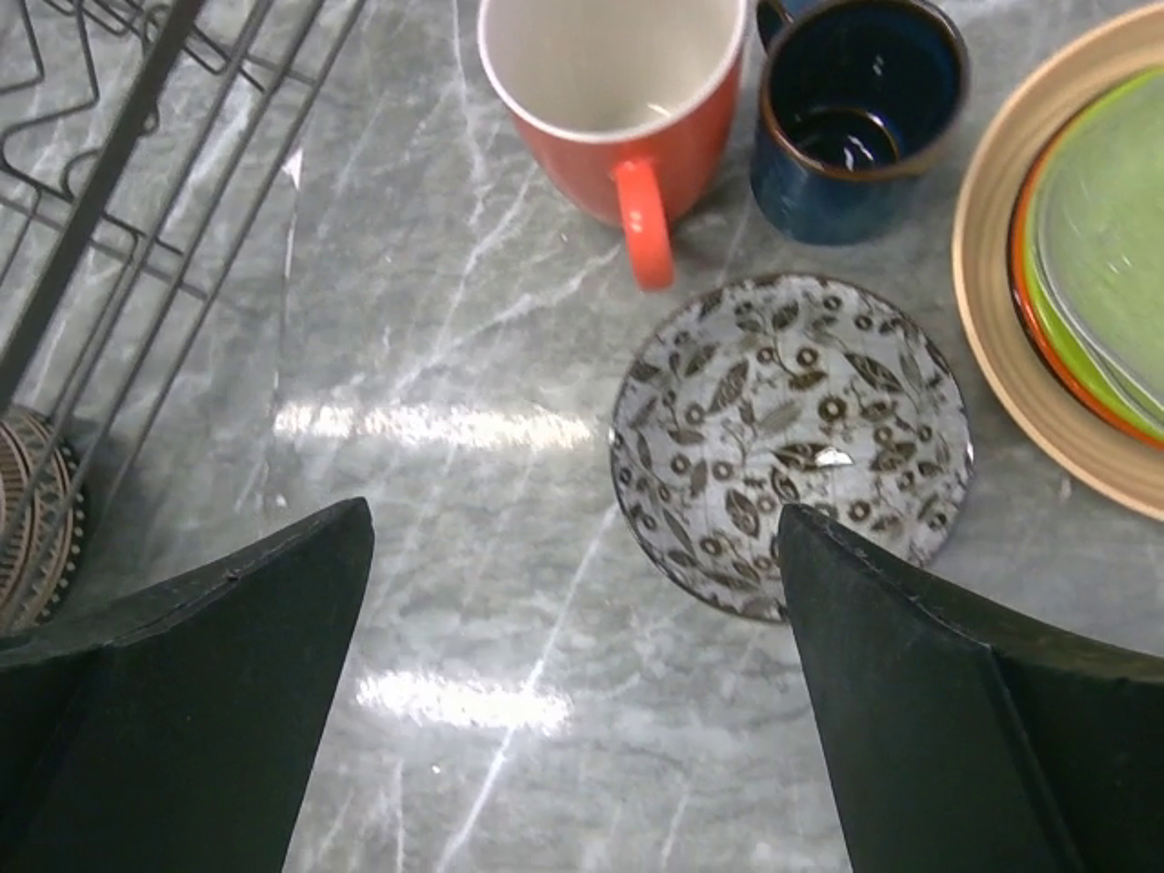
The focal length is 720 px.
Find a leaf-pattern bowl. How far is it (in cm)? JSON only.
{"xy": [786, 390], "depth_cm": 28.1}
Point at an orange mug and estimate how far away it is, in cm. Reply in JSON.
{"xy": [621, 90], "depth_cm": 30.5}
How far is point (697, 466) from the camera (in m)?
0.282
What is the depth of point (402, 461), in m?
0.318
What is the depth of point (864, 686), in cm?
10.3
